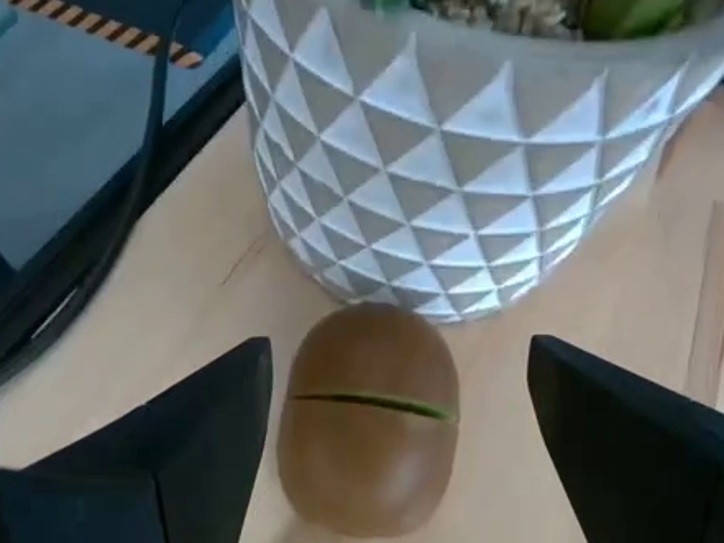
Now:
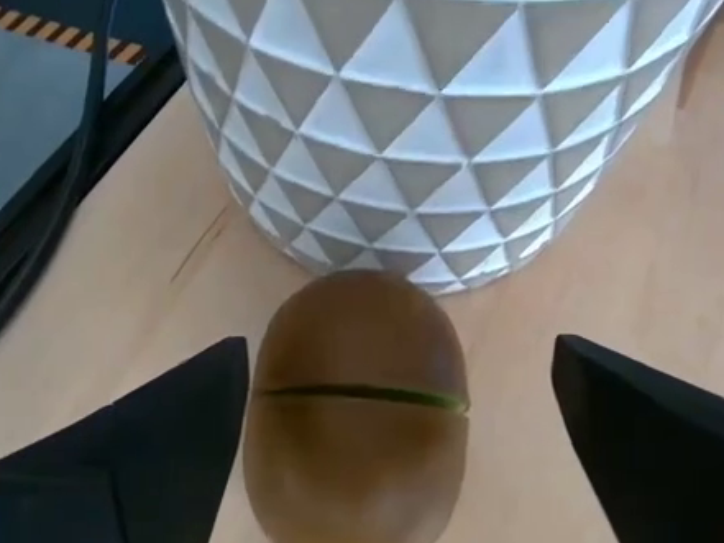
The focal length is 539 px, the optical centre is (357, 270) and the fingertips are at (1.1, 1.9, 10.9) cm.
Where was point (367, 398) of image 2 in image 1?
[377, 406]
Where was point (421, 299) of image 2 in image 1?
[428, 332]
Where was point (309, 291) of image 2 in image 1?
[336, 318]
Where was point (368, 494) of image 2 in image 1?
[380, 480]
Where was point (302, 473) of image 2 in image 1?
[324, 461]
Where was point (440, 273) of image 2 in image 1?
[443, 307]
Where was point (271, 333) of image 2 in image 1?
[303, 351]
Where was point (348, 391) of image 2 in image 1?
[363, 400]
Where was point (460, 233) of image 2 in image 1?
[463, 281]
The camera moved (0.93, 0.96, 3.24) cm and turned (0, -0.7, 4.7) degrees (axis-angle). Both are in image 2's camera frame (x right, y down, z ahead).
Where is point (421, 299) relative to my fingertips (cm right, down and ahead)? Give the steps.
Same point in image 1: (428, 332)
Lens distortion: small
With the camera's turn undone = (428, 332) rotated by (0, 0.7, -4.7) degrees = (440, 326)
Shift in y = 326 - 299 = 27 px
Pixels from centre = 326 - 270 = 56 px
Depth = (focal length * move down - pixels from centre * move ahead) / shift = (539 * 0.96 - 56 * 3.24) / 27 = (517.44 - 181.44) / 27 = 336 / 27 = 12.4 cm
Right of the camera = (x - centre x) * depth / focal length = (421 - 357) * 12.4 / 539 = 1.5 cm
Down from the camera = (y - centre y) * depth / focal length = (299 - 270) * 12.4 / 539 = 0.7 cm
From the fingertips = (right, down, depth) - fingertips = (1.5, 0.7, 12.4) - (1.1, 1.9, 10.9) = (0.4, -1.2, 1.5) cm
Would closing now pinch that exact spot? no
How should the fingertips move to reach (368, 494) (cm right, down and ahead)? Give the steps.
Same point in image 1: (380, 480)
Lens distortion: small
With the camera's turn undone = (380, 480) rotated by (0, 0.7, -4.7) degrees = (404, 477)
Shift in x = 404 - 368 = 36 px
Pixels from centre = 404 - 357 = 47 px
Depth = (focal length * move right - pixels from centre * move ahead) / shift = (539 * 0.93 - 47 * 3.24) / 36 = (501.27 - 152.28) / 36 = 348.99 / 36 = 9.7 cm
Right of the camera = (x - centre x) * depth / focal length = (368 - 357) * 9.7 / 539 = 0.2 cm
Down from the camera = (y - centre y) * depth / focal length = (494 - 270) * 9.7 / 539 = 4.0 cm
From the fingertips = (right, down, depth) - fingertips = (0.2, 4.0, 9.7) - (1.1, 1.9, 10.9) = (-0.9, 2.1, -1.2) cm
Would closing now pinch that exact spot? maybe
